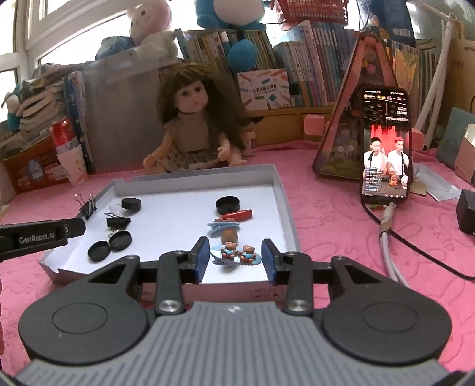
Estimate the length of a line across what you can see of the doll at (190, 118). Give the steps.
Actual span ≈ 19.6 cm
Endpoints: (158, 116), (249, 124)
Span in the image = √((249 - 158)² + (124 - 116)²) = 91 px
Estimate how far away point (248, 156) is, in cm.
49.3
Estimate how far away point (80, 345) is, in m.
0.033
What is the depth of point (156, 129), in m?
0.509
